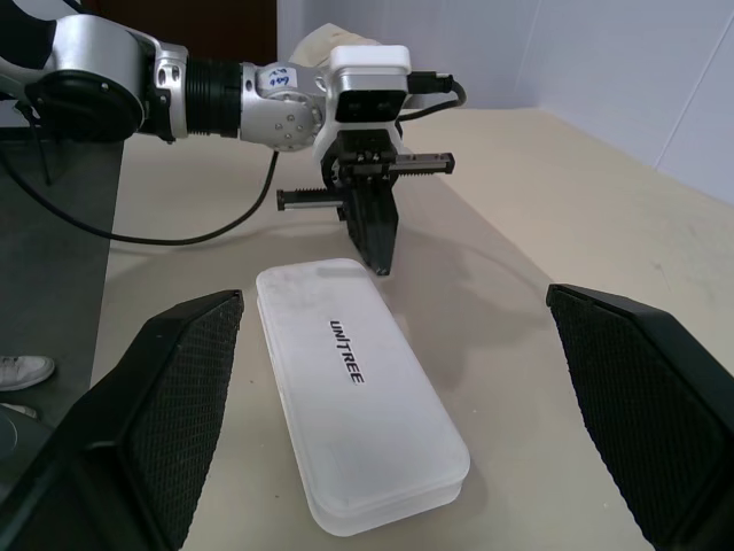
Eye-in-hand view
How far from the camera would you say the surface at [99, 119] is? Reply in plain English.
The distance between the lens and the surface at [99, 119] is 29.7 centimetres.
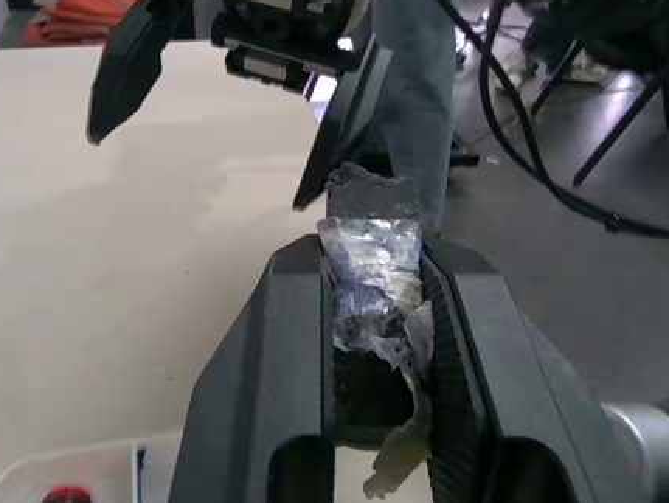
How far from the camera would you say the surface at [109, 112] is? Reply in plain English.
The distance between the lens and the surface at [109, 112] is 24.0 centimetres.
